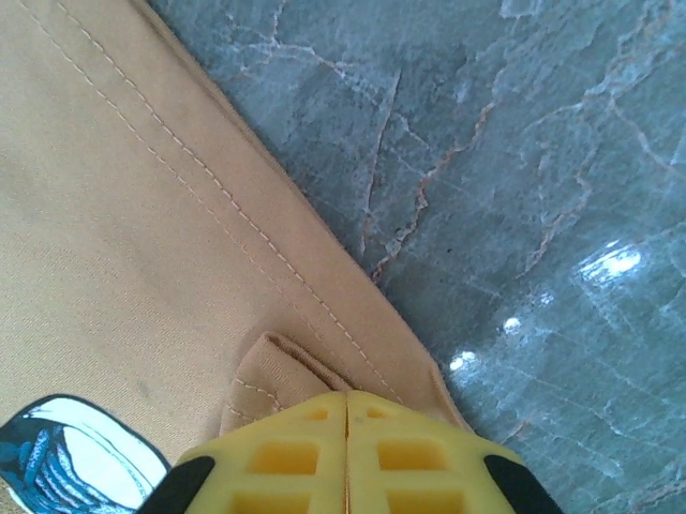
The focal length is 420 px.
In this image, the depth of point (620, 42) is roughly 7.2 centimeters.
From the lens, point (165, 248) is about 9.3 centimeters away.
From the look of it, point (661, 129) is 7.6 centimeters from the camera.
